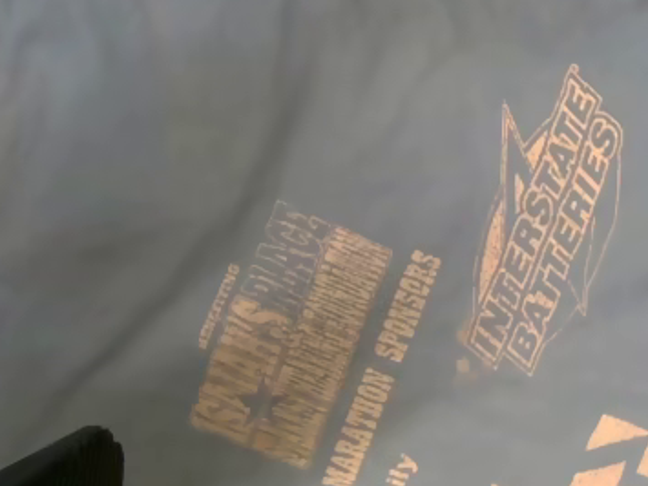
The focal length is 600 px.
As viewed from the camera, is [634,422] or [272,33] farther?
[634,422]

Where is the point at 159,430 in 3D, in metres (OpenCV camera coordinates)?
(-0.058, 0.068, 0.222)

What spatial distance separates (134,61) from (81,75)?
0.059ft

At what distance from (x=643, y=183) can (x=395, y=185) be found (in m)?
0.105

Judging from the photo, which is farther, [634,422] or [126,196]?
[634,422]

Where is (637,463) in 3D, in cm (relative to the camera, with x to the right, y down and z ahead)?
(13.6, 9.6, 24.0)

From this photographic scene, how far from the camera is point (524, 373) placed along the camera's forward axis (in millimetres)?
232

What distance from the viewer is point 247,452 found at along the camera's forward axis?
0.225m

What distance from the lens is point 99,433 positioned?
0.316 ft

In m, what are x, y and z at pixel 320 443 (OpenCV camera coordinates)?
(-0.001, 0.076, 0.227)

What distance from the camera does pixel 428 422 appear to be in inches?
9.06

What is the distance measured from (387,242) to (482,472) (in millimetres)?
102

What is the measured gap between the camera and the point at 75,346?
219 mm

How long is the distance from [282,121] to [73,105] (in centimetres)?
6.9

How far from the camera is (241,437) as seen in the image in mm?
225

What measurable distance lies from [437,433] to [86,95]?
178 millimetres

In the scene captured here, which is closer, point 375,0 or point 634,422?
point 375,0

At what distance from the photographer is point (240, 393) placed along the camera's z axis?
224 millimetres

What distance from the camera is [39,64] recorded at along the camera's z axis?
21.2 centimetres

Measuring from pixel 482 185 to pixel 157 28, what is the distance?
0.424 ft

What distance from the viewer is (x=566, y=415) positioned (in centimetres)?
23.5
